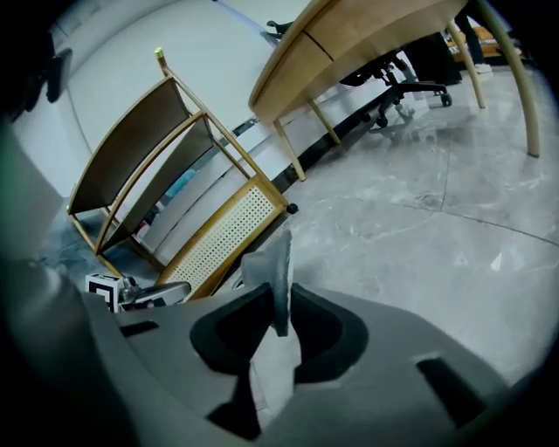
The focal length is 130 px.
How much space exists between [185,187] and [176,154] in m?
0.24

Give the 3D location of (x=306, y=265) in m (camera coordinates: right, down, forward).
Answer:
(0.057, 0.098, 0.273)

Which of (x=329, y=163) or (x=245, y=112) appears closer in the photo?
(x=329, y=163)

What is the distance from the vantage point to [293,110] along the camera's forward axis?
53.5 centimetres

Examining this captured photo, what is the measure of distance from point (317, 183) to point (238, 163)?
1.294 feet

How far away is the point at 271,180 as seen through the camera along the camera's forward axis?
0.73 metres

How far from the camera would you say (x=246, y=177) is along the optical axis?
640 millimetres

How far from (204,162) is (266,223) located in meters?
0.51

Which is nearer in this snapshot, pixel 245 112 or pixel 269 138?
pixel 269 138

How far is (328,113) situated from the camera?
30.05 inches

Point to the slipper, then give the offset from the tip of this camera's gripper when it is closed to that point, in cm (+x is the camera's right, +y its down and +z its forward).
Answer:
[278, 266], offset (0.5, -1.8, -1.0)

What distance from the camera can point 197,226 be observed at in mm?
629

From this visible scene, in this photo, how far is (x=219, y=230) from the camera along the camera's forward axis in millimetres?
395

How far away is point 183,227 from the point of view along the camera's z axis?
60.2 cm

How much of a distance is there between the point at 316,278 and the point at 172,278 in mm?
468

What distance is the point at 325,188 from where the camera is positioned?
0.47 meters

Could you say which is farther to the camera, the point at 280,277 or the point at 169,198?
the point at 169,198

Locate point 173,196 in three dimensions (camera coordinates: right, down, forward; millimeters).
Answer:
(-582, -132, 593)
